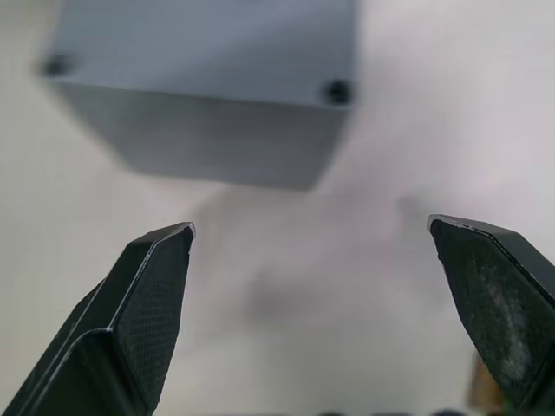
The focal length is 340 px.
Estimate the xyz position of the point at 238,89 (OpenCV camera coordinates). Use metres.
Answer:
(-0.010, -0.027, 0.080)

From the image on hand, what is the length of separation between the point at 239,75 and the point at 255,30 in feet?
0.04

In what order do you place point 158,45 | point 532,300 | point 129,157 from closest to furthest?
point 532,300 → point 158,45 → point 129,157

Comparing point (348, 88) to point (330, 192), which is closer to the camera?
point (348, 88)

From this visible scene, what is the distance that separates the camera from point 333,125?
3.60 inches

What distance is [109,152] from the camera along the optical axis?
0.13m

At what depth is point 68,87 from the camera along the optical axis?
0.267 feet

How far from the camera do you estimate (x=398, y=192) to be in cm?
13.2

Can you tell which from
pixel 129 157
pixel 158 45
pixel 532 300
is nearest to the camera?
pixel 532 300

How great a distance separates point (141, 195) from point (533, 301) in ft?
0.39

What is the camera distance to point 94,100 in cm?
8.6

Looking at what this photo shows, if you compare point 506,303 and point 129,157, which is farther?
point 129,157

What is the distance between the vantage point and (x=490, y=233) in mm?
75

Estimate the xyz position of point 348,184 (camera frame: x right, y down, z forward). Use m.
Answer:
(0.027, -0.008, 0.134)

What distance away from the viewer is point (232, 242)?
0.409 ft

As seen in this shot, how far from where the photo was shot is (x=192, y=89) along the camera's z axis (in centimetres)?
7.9

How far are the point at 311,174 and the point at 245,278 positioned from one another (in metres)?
0.04

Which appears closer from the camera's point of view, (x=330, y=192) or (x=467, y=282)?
(x=467, y=282)

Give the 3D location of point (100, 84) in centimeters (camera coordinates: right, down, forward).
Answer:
(-4.1, -2.8, 7.9)

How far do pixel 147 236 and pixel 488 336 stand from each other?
8.1 centimetres

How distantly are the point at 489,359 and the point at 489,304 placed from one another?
12 millimetres

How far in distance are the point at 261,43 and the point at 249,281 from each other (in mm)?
75

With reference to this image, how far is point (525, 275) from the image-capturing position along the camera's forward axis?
6.4cm
